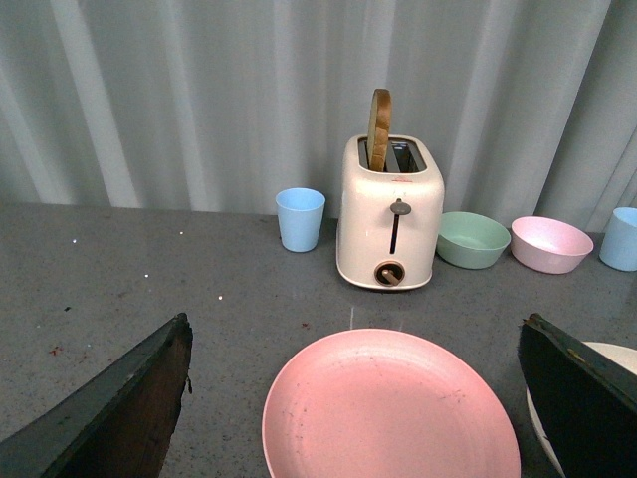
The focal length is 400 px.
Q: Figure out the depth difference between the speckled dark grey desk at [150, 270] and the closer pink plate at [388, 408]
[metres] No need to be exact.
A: 0.19
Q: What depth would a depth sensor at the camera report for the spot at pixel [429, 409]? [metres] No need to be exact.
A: 0.40
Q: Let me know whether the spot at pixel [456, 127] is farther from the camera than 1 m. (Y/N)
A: N
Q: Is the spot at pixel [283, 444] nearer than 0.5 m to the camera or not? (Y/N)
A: Y
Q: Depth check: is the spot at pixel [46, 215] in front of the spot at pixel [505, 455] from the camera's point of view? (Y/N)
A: N
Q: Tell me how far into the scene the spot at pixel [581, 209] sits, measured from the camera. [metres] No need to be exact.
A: 0.71
